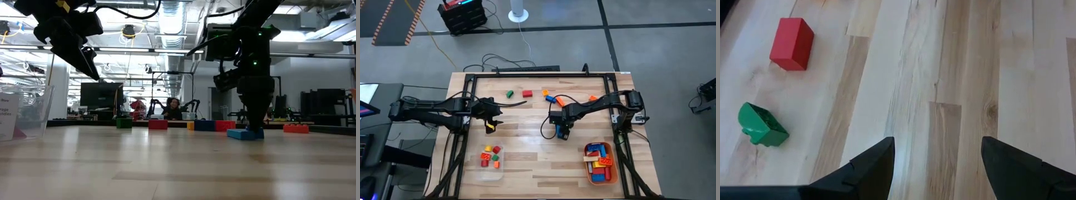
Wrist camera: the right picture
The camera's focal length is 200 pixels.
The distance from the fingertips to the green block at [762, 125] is 20.4 centimeters.
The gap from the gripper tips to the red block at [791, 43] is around 23.8 centimeters.
